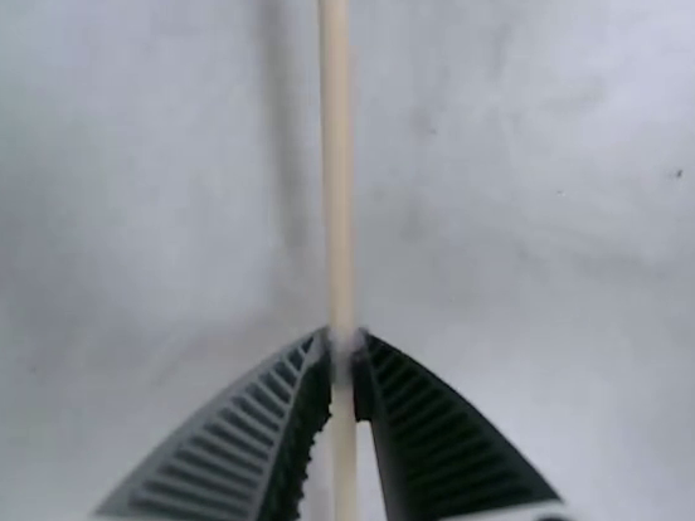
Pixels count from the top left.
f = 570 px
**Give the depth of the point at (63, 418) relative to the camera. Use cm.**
16.7 centimeters

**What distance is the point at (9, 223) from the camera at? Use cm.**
15.7 centimeters

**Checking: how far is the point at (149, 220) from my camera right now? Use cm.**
15.0 centimeters

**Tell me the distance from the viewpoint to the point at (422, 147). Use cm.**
13.8 centimeters

